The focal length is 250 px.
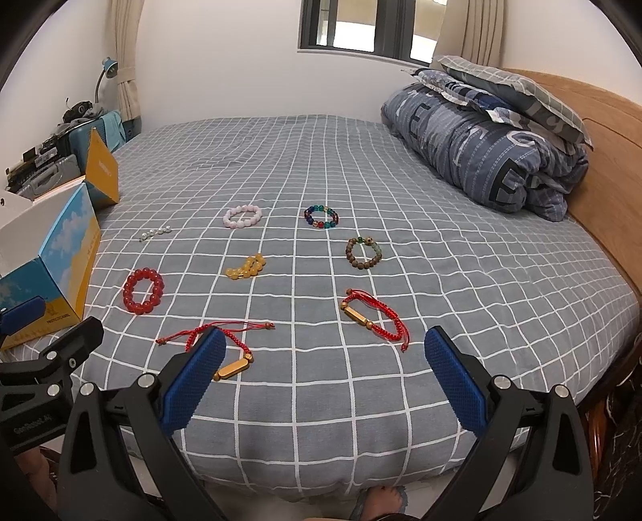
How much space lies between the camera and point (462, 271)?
0.330 metres

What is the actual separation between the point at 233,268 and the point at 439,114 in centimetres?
79.0

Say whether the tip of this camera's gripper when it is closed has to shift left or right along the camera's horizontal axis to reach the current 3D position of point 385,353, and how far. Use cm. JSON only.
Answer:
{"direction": "right", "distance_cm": 5.5}

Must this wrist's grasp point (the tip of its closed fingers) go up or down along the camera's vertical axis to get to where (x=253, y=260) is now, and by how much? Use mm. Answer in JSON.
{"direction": "up", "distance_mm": 38}

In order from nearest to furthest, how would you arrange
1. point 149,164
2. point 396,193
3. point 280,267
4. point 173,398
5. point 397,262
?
point 173,398, point 280,267, point 397,262, point 396,193, point 149,164

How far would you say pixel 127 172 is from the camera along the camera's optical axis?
0.641 meters

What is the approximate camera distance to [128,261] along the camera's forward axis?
11.39 inches

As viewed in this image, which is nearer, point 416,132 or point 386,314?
point 386,314

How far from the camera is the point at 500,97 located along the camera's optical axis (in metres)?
0.442

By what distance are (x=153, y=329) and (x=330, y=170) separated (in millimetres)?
592

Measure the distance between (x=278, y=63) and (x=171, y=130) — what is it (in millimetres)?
647

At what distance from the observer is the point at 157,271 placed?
0.284m

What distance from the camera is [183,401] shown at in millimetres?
63

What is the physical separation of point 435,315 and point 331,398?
0.516 feet

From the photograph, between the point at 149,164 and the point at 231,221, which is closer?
the point at 231,221

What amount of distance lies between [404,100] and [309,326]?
1.045 metres

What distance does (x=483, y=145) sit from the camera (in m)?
0.484

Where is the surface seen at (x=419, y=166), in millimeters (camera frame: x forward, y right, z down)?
(801, 329, -342)

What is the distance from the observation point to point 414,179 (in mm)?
668

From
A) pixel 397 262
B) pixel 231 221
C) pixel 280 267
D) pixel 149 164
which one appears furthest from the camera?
pixel 149 164

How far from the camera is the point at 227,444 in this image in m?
0.144

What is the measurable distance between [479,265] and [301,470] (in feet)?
1.206

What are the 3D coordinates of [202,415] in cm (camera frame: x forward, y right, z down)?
(15.8, -10.5, 12.9)

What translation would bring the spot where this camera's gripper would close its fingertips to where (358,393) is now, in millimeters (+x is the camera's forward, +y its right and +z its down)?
(61, 26, 77)

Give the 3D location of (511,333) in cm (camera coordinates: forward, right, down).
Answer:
(23.6, 22.9, 9.0)

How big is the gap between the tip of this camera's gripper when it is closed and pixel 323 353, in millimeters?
106
